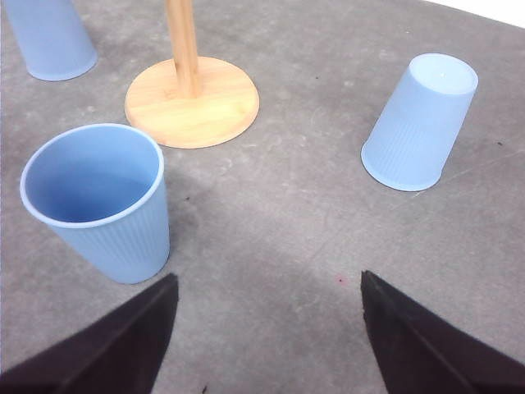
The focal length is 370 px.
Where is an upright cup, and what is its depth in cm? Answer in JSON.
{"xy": [99, 198], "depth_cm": 28.9}
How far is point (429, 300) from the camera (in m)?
0.30
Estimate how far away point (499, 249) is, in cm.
33.5
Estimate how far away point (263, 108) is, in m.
0.44
